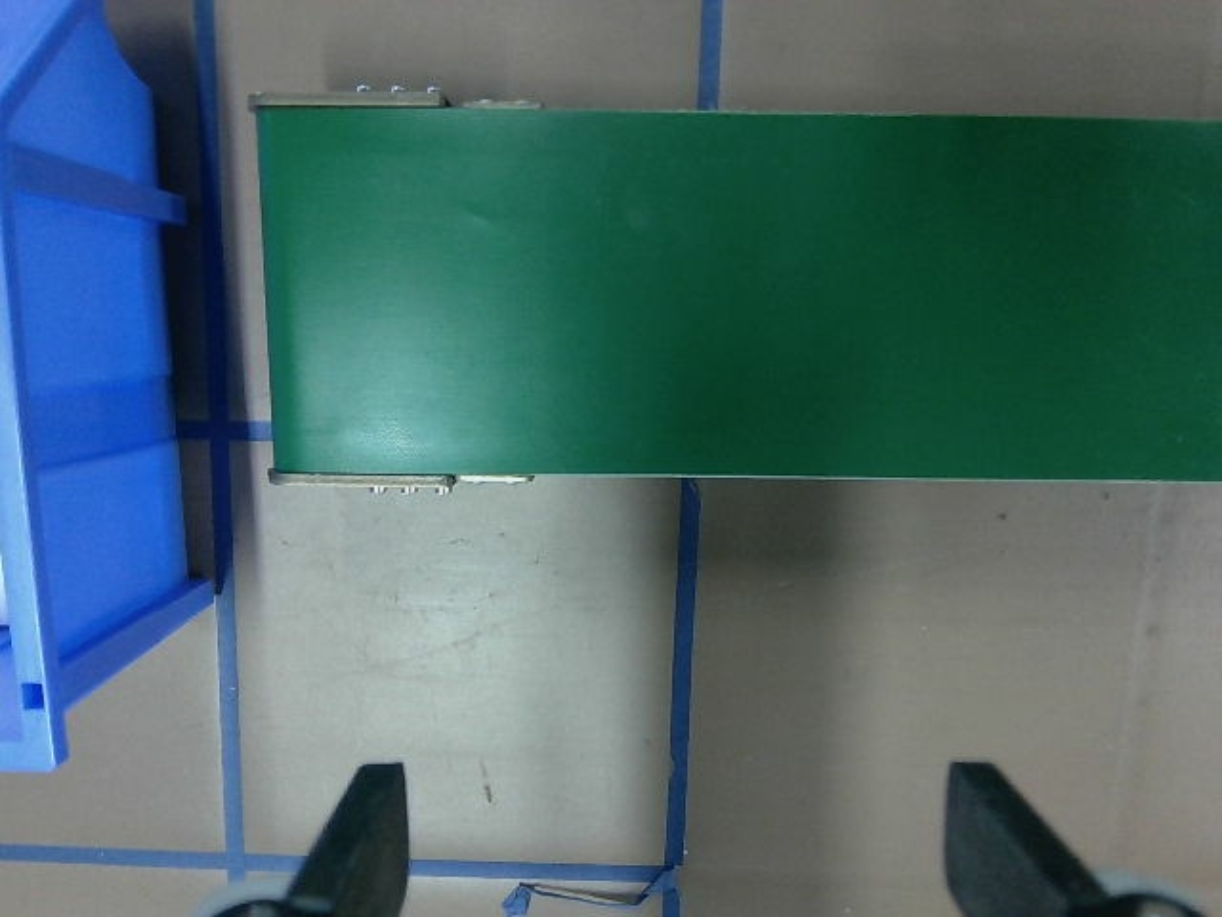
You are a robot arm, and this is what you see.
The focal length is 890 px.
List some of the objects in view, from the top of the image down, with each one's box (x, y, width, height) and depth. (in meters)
- blue plastic bin: [0, 0, 212, 770]; 0.371 m
- green conveyor belt: [258, 107, 964, 373]; 0.371 m

